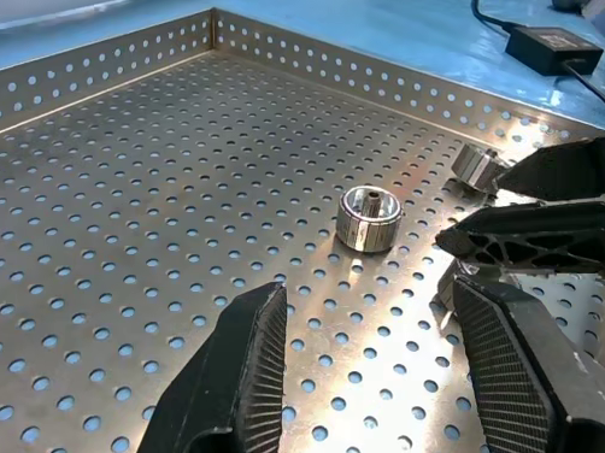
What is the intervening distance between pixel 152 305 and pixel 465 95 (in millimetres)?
279

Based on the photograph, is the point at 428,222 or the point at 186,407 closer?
the point at 186,407

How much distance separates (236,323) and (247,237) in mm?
184

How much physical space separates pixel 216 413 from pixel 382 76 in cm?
36.9

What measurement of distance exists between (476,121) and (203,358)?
1.135 ft

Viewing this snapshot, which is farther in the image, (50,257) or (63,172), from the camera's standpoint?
(63,172)

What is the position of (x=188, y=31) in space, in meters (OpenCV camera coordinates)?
(-0.104, -0.179, 0.438)

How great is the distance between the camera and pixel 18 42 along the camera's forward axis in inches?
16.95

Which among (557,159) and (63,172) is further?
(63,172)

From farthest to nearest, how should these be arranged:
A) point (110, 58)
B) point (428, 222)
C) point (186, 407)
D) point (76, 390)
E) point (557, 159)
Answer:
point (110, 58), point (428, 222), point (557, 159), point (76, 390), point (186, 407)

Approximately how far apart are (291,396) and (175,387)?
131mm

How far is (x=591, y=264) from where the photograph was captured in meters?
0.16

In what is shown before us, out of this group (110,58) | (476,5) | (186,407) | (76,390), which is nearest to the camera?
(186,407)

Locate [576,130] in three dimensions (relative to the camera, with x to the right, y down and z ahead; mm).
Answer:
(204, -71, 340)

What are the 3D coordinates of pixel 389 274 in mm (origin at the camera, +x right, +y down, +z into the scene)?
(47, 26, 253)

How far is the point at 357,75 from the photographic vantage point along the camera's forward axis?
15.83 inches

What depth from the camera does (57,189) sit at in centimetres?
28.5

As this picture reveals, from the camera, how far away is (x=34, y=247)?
9.77 inches

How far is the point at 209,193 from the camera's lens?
0.965 feet

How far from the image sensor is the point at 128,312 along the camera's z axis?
0.736 ft

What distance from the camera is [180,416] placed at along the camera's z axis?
6.5cm

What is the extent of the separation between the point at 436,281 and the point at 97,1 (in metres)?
0.47

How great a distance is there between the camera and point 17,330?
210mm
